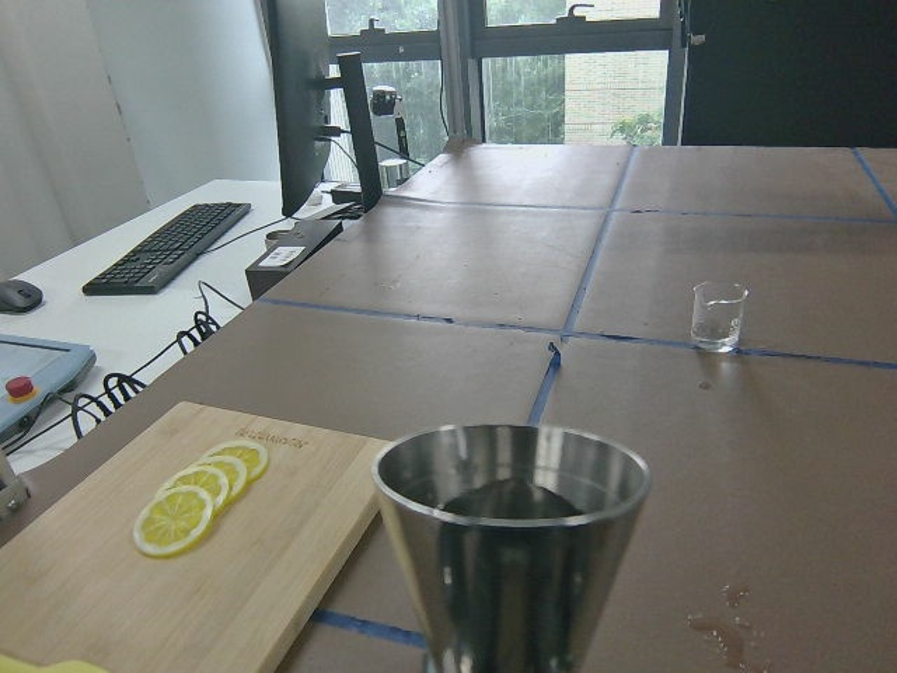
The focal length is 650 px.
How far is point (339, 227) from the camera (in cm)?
116.6
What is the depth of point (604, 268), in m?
0.849
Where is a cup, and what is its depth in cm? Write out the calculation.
Location: (719, 316)
Opposite edges: (691, 315), (742, 319)
Size in the image = sqrt((742 - 691)**2 + (319 - 315)**2) = 51 px
Real size ~ 4.9 cm
Distance = focal length * real size / size in the image = 650 * 4.9 / 51 = 62.5 cm
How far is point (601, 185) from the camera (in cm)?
114.8
